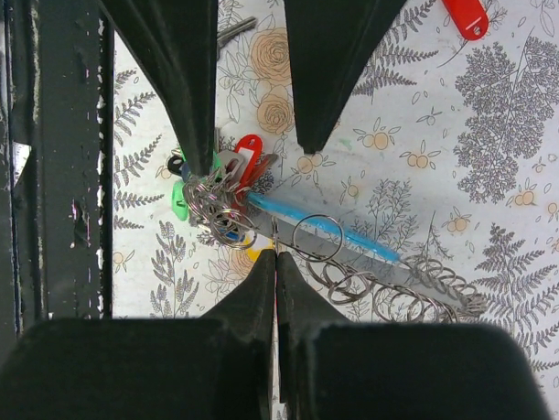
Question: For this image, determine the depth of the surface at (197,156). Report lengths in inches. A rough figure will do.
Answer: 5

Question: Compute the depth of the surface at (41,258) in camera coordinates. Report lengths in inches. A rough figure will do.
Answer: 10

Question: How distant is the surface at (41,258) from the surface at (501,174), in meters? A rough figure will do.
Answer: 0.36

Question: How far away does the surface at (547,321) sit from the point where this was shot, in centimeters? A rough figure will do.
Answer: 30

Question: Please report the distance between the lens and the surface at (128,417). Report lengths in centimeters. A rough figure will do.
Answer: 3

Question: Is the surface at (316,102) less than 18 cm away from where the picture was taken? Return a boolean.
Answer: true

